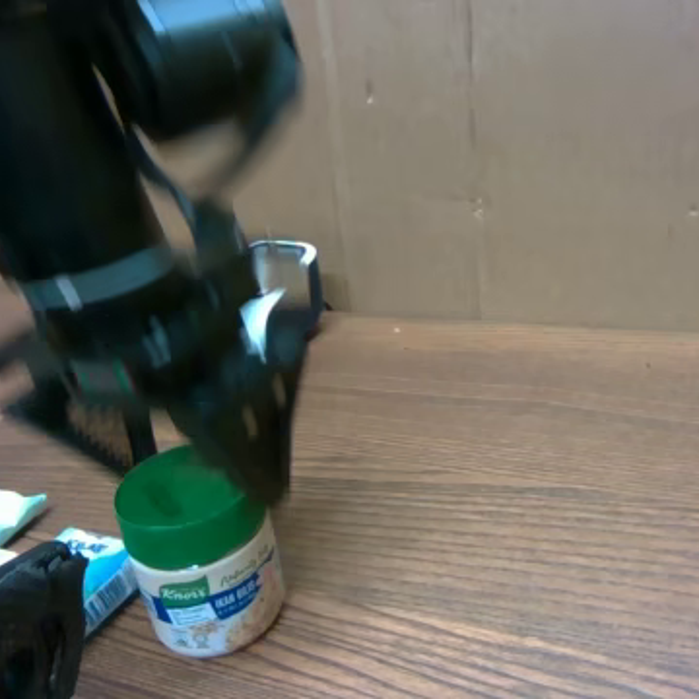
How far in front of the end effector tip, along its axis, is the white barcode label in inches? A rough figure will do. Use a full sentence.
Counting only the direction the gripper points, the white barcode label is ahead of the jaw tips by 7 inches.
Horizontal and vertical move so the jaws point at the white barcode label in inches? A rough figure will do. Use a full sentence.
In the wrist camera view, aligning the jaws with the white barcode label takes a move of 6 inches left and 7 inches down.
